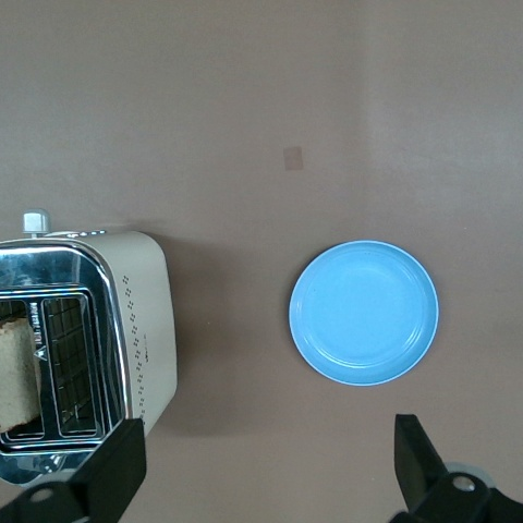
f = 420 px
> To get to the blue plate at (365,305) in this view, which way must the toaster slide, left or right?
Right
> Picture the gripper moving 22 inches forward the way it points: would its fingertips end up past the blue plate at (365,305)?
Yep
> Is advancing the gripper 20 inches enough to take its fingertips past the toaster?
Yep
